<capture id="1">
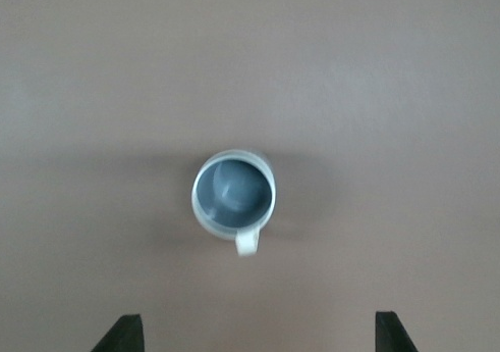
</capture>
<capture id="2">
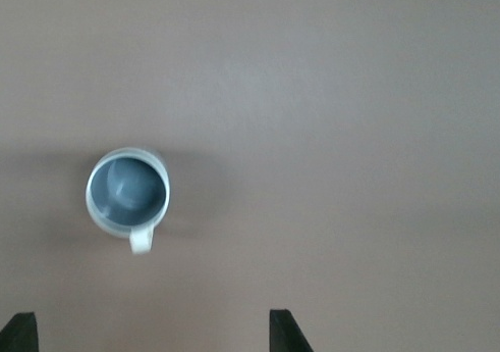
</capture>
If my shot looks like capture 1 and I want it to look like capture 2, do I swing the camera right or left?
right

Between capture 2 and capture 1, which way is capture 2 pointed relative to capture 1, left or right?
right

